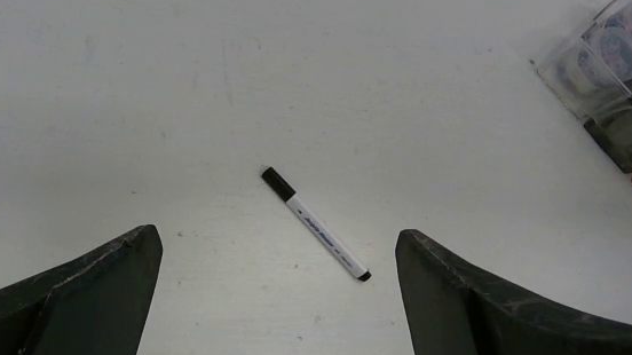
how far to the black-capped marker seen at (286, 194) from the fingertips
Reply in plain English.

Straight-line range from the fingertips to the black-capped marker seen at (286, 194): 21.7cm.

